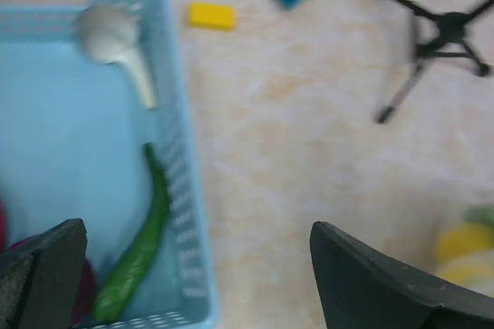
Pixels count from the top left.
The slim green vegetable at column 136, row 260 is, relative to the gripper in this image, on the left.
Looking at the light blue basket at column 0, row 99, you'd find the gripper off to the right in this shot.
In image terms, the vertical direction the light blue basket at column 0, row 99 must move to reach the slim green vegetable is down.
